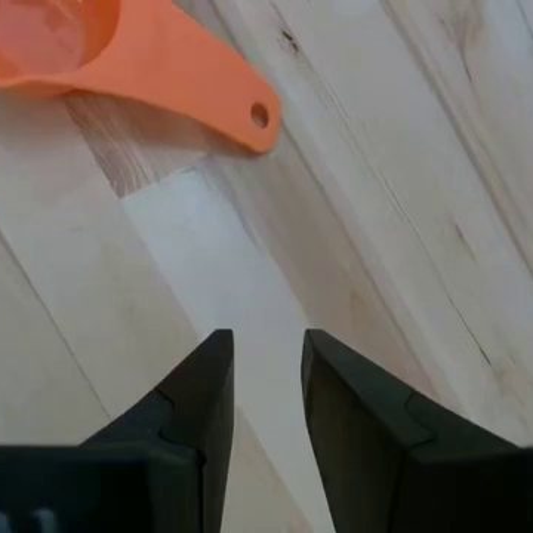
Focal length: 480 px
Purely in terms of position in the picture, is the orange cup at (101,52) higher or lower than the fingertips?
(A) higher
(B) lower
(A) higher
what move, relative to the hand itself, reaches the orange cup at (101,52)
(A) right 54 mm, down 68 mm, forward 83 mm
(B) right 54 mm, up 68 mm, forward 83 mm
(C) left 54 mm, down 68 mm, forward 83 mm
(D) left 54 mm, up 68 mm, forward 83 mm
(D) left 54 mm, up 68 mm, forward 83 mm
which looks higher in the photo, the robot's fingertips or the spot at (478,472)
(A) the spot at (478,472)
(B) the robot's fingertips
(B) the robot's fingertips
